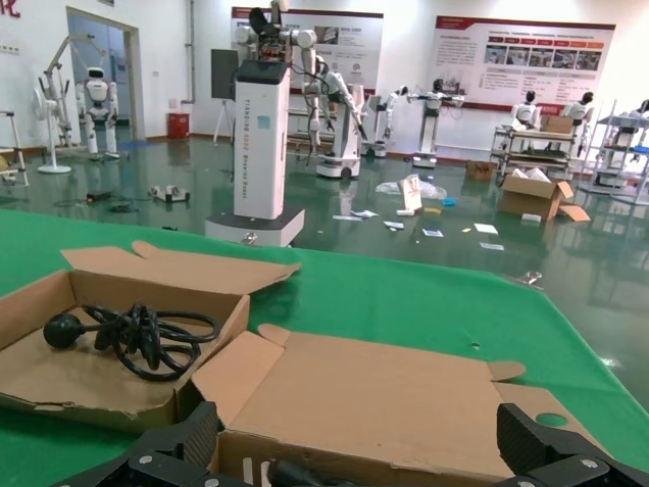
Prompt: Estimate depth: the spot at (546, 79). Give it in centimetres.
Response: In camera coordinates, the spot at (546, 79) has a depth of 623 cm.

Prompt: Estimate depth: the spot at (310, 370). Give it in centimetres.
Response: In camera coordinates, the spot at (310, 370) has a depth of 41 cm.

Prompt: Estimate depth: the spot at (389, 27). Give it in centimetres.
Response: In camera coordinates, the spot at (389, 27) has a depth of 653 cm.

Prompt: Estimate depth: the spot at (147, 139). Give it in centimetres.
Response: In camera coordinates, the spot at (147, 139) has a depth of 667 cm.

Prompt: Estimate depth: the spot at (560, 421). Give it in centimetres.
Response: In camera coordinates, the spot at (560, 421) has a depth of 39 cm.

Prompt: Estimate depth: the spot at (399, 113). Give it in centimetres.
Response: In camera coordinates, the spot at (399, 113) has a depth of 680 cm.

